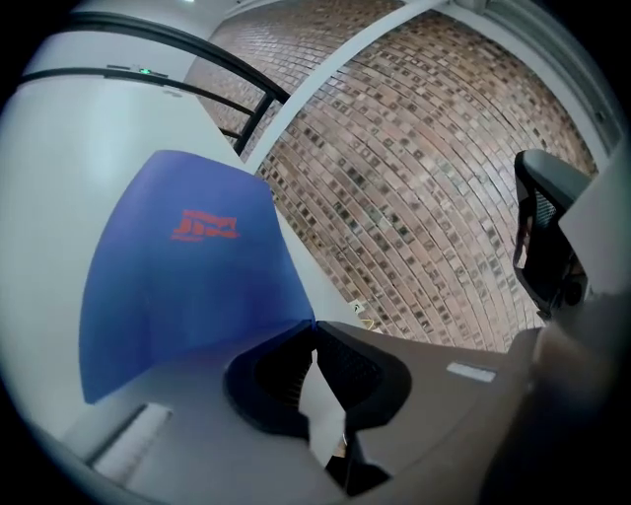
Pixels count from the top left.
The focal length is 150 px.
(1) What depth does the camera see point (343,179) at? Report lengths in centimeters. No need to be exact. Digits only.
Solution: 76
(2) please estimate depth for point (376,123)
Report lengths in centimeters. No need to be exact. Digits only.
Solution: 60
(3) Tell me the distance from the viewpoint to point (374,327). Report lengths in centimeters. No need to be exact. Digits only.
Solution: 85
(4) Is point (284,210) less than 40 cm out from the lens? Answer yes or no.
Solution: no
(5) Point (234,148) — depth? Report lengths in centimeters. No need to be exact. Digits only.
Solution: 84
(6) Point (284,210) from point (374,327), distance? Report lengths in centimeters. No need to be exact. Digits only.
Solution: 98
